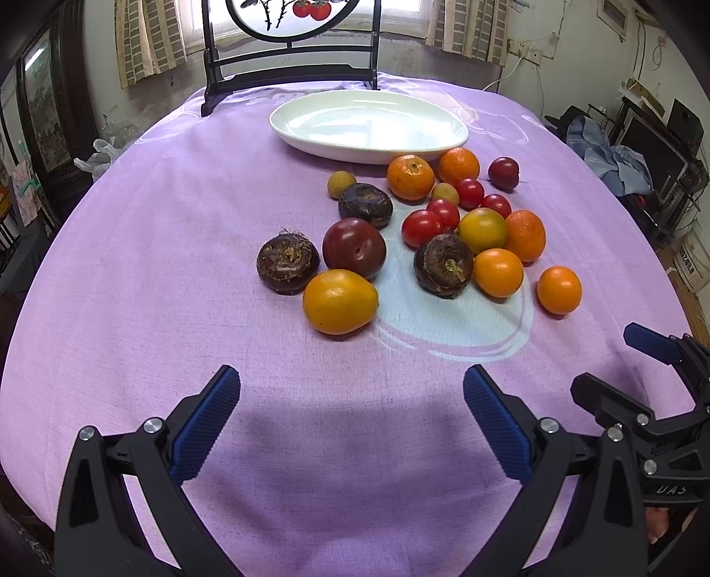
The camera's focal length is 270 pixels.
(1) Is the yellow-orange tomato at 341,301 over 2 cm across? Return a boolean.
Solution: True
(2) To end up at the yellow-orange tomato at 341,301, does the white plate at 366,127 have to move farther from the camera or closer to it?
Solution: Closer
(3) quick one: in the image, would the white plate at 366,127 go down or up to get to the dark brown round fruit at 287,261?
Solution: Down
